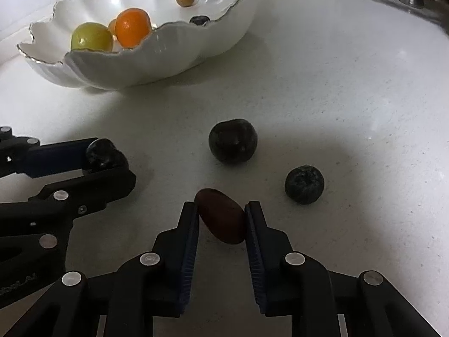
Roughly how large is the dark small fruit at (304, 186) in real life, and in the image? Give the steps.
Actual size ≈ 2.1 cm
Edge pixels: (304, 165), (304, 204)
Apparent size = 204 - 165 = 39 px
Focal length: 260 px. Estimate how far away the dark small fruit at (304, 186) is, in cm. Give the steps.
Distance from the camera = focal length · actual size / apparent size = 260 · 2.1 / 39 = 14.0 cm
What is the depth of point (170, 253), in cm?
8.3
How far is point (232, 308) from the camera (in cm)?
10.7
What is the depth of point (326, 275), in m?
0.068
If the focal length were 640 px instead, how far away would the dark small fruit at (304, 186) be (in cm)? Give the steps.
Distance from the camera = focal length · actual size / apparent size = 640 · 2.1 / 39 = 34.5 cm
